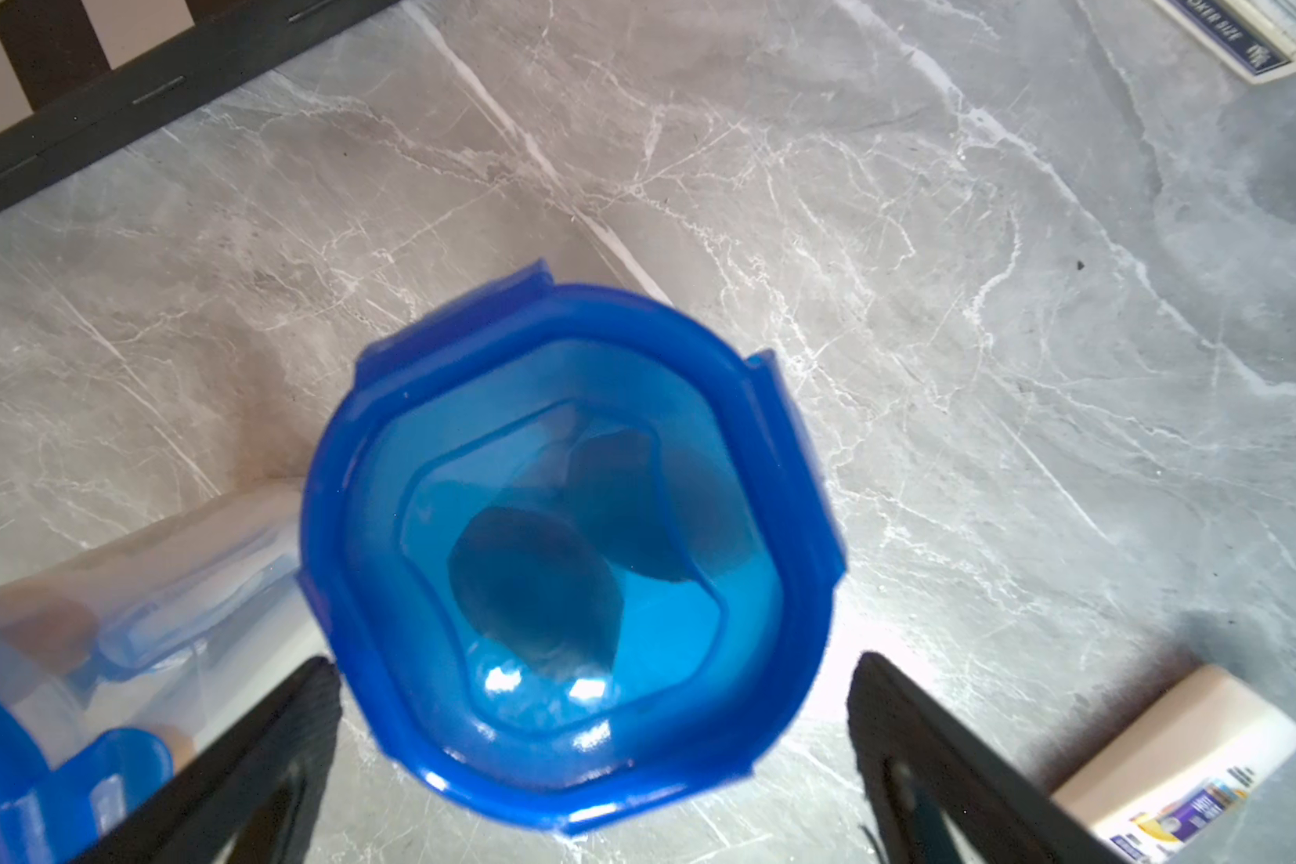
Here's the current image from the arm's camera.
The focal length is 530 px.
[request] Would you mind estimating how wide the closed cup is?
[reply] I'd estimate 8.3 cm.
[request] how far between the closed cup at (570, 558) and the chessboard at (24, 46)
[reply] It's about 26.7 cm.
